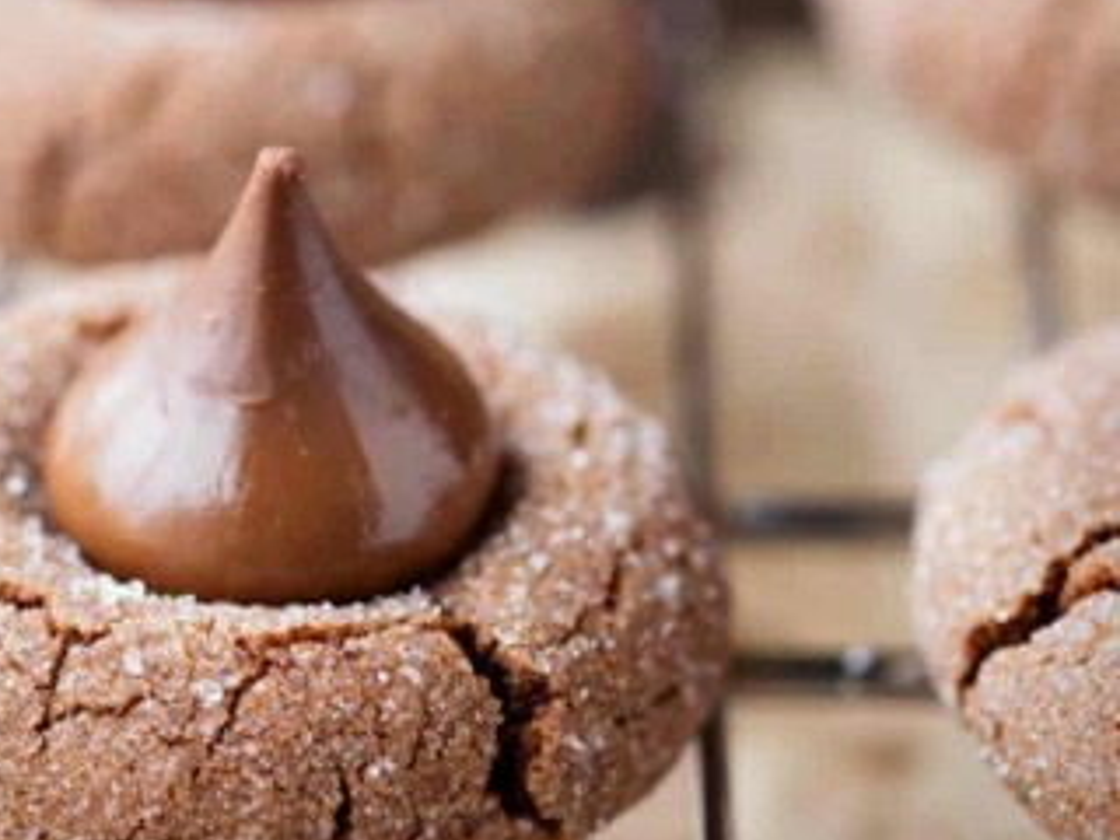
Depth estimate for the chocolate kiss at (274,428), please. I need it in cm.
22.1 cm.
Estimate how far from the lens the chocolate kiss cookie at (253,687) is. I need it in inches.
8.5 in.
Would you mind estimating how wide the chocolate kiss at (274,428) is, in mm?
22 mm.
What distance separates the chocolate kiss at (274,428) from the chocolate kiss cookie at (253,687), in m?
0.013 m.
